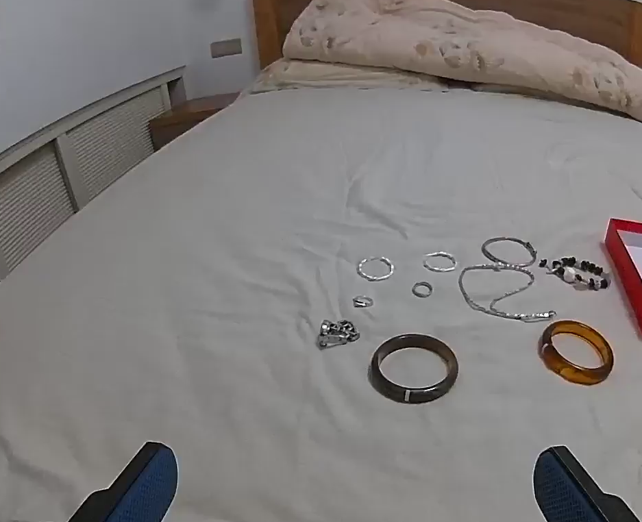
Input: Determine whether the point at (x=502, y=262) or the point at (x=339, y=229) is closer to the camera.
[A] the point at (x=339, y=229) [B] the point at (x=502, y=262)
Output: B
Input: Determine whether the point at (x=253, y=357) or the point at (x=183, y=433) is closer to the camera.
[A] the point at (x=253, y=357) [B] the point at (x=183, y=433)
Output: B
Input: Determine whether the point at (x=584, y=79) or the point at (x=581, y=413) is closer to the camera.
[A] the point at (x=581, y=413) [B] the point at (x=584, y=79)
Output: A
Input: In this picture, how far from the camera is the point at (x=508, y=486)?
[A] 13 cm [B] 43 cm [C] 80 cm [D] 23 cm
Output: D
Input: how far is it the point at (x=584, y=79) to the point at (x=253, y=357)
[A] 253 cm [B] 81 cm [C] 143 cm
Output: C
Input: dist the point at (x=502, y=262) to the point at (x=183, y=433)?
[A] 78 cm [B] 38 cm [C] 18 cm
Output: B
